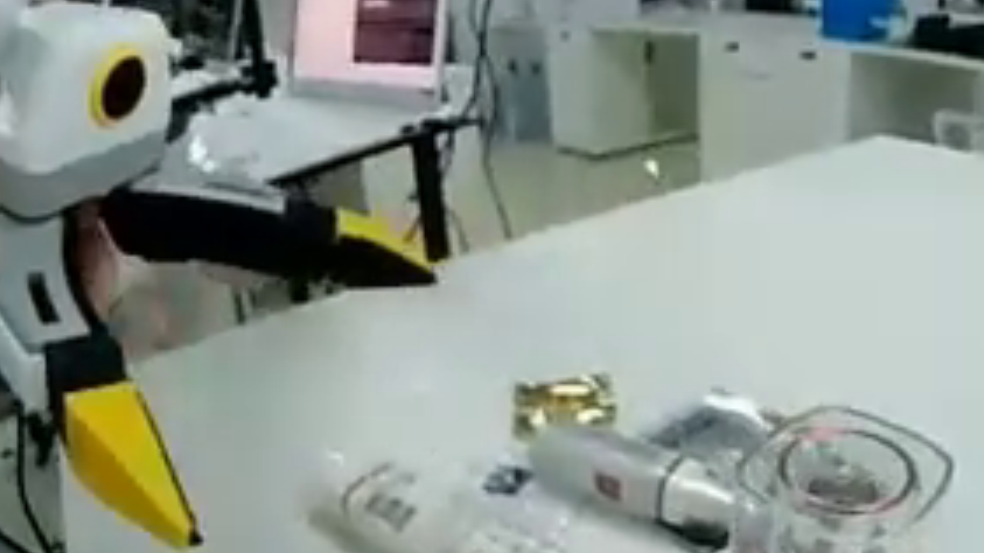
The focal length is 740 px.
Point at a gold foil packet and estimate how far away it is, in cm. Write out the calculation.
Position in the image: (579, 400)
Endpoints: (517, 410), (615, 397)
Size in the image = √((615 − 517)² + (410 − 397)²) = 99 px
Physical size ≈ 6.2 cm
Distance = focal length × physical size ÷ size in the image = 740 × 6.2 ÷ 99 = 46.3 cm
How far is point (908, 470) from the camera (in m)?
0.134
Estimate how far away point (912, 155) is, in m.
1.034
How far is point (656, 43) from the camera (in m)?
3.738
